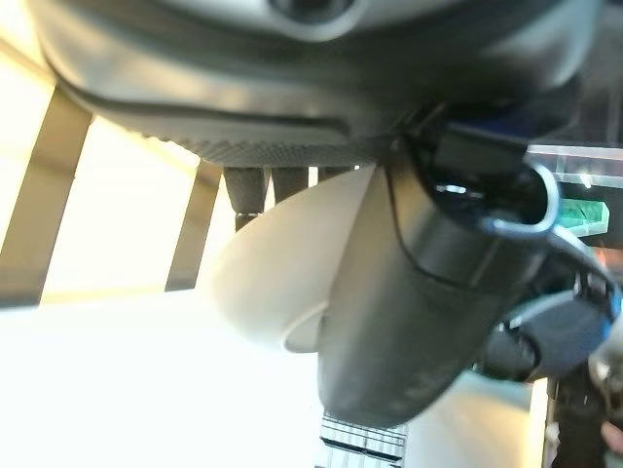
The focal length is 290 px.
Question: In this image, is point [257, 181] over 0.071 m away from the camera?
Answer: Yes.

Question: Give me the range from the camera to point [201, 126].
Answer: 0.062 m.

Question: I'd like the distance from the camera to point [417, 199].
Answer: 0.056 m.

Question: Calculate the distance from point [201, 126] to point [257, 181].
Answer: 0.062 m.

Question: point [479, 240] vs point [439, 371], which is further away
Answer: Point [439, 371].

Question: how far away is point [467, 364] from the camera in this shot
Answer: 0.075 m.

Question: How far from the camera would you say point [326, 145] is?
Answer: 0.069 m.

